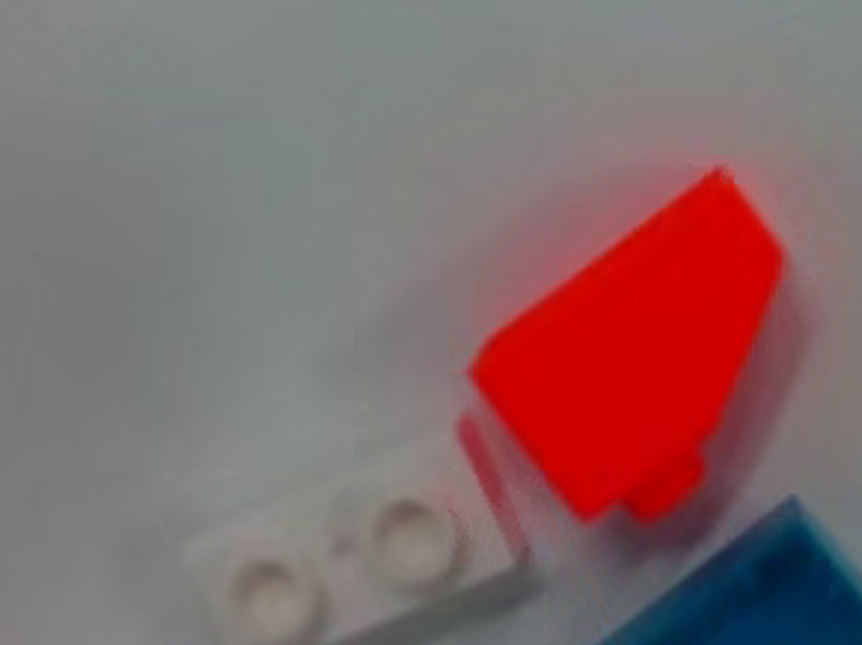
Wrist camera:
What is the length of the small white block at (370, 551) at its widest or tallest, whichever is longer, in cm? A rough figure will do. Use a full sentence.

The longest measurement of the small white block at (370, 551) is around 3 cm.

